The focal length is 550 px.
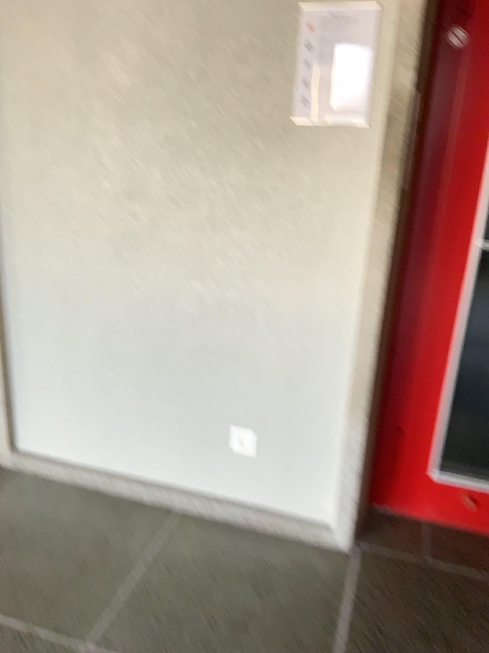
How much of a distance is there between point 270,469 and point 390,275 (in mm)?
805

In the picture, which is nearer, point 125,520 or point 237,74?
point 237,74

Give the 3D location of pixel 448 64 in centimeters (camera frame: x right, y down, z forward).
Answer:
(61, -78, 163)

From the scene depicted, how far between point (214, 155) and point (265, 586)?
138 cm

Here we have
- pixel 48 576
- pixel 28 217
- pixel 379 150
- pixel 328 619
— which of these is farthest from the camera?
pixel 28 217

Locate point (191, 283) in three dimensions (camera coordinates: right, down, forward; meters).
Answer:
(-0.18, -0.14, 1.85)

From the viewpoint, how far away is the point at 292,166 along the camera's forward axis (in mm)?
1640

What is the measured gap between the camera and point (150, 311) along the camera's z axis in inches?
76.1

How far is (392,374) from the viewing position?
6.52ft

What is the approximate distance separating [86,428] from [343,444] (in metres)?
1.02

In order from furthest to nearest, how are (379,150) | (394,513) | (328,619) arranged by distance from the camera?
(394,513), (328,619), (379,150)

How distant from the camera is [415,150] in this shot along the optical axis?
1683mm

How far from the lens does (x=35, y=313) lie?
2.09 metres

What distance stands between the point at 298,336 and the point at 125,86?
97 cm

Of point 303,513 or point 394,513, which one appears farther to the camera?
point 394,513

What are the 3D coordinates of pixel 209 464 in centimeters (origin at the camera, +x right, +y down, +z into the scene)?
(-14, 52, 205)

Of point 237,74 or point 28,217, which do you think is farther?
point 28,217

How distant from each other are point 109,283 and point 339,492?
1091 mm

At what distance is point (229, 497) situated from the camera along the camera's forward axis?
2.06 metres

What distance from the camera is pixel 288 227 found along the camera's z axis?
1698mm

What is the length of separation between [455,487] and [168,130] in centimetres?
162

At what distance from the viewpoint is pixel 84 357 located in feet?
6.82

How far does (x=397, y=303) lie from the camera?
189 cm
